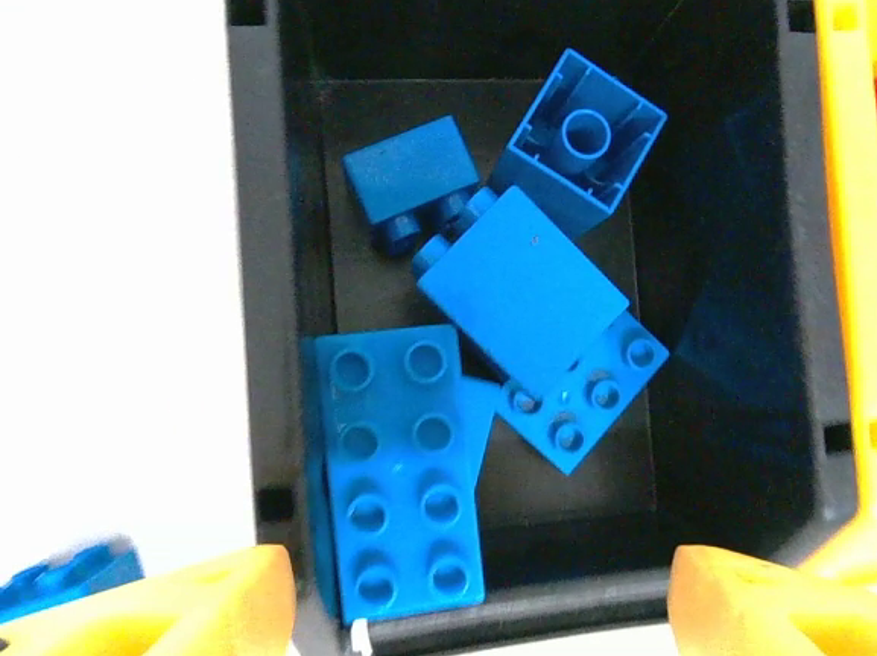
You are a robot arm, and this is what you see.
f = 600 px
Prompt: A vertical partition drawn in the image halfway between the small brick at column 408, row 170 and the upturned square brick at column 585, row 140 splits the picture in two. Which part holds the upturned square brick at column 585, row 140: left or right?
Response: right

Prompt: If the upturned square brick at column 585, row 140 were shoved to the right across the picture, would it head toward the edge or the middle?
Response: the edge

